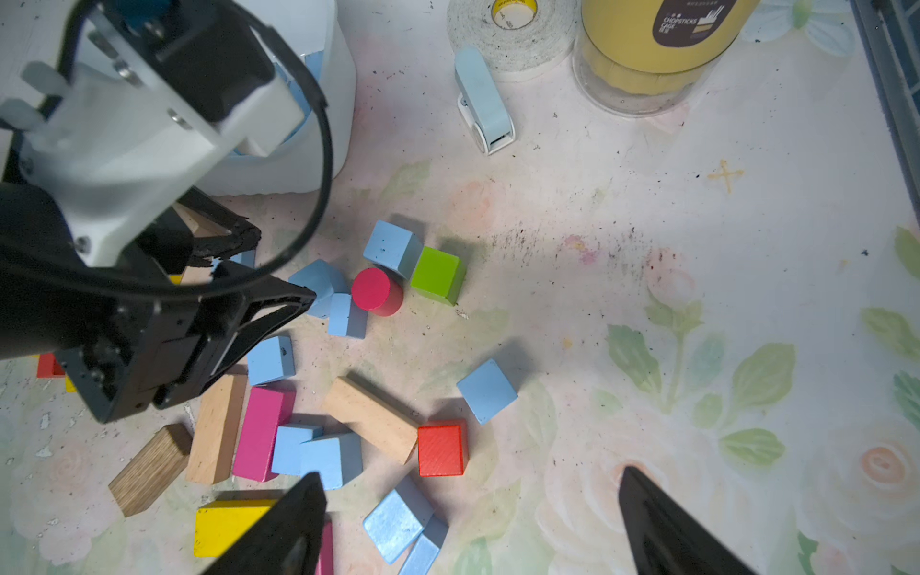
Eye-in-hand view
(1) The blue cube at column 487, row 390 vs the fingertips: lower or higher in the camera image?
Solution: In the camera image, the blue cube at column 487, row 390 appears higher than the fingertips.
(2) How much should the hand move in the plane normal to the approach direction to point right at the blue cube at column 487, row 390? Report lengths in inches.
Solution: It's 0.5 inches to the right and 2.3 inches down.
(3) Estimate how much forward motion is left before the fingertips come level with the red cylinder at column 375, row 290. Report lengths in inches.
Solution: 5.9 inches ahead.
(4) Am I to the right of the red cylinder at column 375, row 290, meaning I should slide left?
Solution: Yes.
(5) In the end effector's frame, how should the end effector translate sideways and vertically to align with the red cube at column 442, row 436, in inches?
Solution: The sideways and vertical offset from the gripper's axis to the red cube at column 442, row 436 is 0.6 inches to the left and 3.3 inches down.
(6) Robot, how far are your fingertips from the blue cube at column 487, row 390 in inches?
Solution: It's 4.8 inches.
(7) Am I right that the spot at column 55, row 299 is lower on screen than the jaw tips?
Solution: No.
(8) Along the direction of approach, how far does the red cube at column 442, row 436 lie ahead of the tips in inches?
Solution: Something like 3.5 inches.
